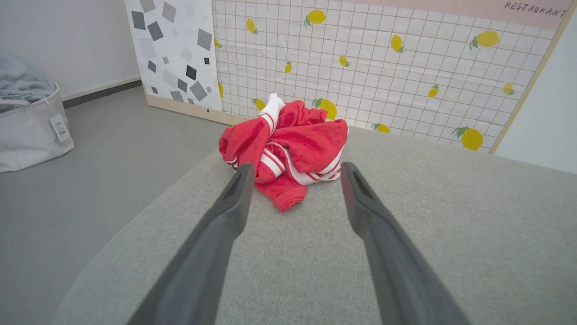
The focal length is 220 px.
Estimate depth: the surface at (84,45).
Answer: 1313 mm.
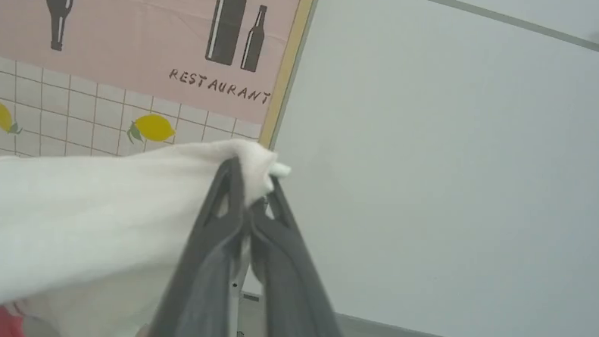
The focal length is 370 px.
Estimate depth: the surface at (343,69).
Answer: 795 mm.
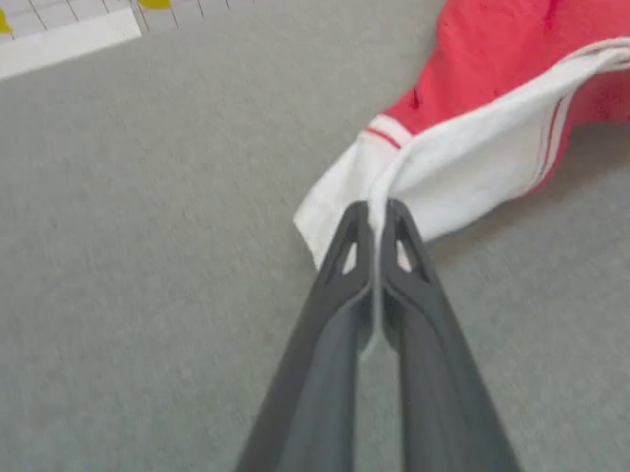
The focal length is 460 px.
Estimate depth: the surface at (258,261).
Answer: 198 mm.
